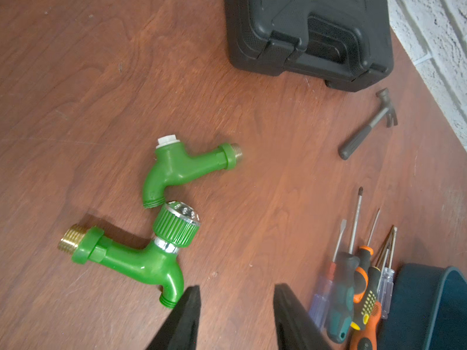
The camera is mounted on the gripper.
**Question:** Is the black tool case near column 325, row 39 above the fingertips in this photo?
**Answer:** yes

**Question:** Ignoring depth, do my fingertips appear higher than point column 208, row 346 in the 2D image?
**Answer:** yes

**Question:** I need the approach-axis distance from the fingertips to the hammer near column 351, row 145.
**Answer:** about 0.237 meters

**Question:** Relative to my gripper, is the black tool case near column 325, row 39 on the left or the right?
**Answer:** right

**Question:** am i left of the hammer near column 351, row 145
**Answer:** yes

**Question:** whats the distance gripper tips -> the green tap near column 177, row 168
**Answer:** about 0.121 meters

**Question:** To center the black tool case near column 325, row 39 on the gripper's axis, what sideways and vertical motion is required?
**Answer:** 0.108 meters to the right / 0.121 meters up

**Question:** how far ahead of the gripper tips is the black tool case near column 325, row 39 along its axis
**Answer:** about 0.230 meters

